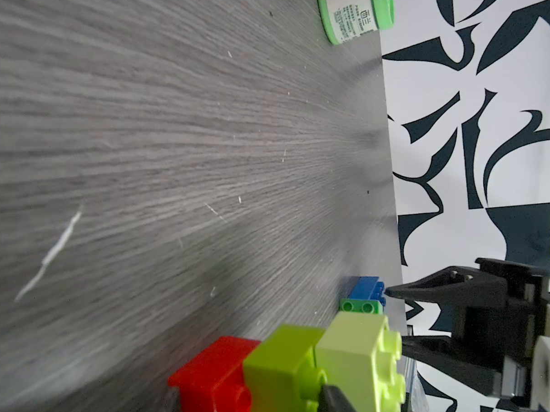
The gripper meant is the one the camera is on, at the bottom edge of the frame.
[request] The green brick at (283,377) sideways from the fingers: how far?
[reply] 0.012 meters to the right.
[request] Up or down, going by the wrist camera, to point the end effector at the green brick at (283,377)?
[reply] Up.
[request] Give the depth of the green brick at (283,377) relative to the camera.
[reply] About 0.085 meters.
